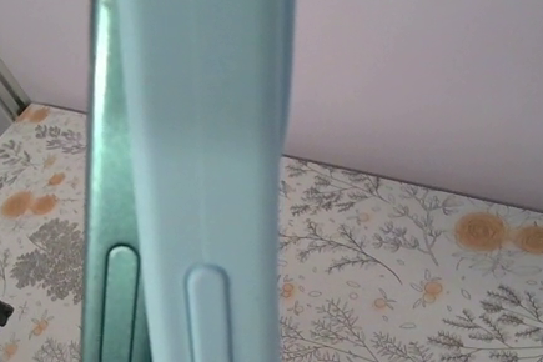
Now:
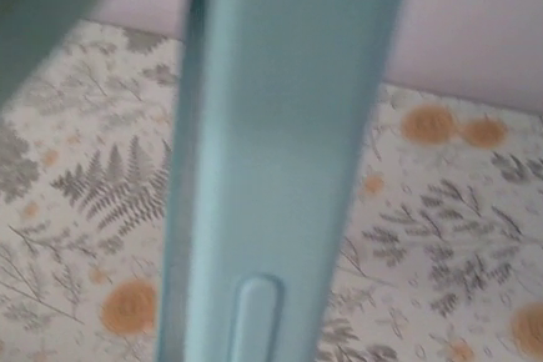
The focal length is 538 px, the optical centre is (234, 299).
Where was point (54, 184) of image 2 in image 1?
hidden
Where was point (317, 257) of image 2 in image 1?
moved
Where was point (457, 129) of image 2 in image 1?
[509, 235]
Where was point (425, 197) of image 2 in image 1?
[484, 303]
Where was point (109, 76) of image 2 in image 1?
hidden
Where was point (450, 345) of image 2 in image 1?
out of view
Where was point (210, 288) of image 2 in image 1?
moved
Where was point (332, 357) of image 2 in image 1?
out of view
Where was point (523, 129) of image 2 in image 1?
out of view
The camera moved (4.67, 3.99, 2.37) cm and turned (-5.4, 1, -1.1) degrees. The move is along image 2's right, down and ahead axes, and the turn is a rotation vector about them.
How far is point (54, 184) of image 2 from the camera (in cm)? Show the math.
Same point in image 1: hidden, so can't triangulate
Depth by eye ≈ 48.3 cm
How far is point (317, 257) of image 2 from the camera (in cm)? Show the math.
Same point in image 1: it moved, so can't triangulate
Depth by eye ≈ 4.2 cm
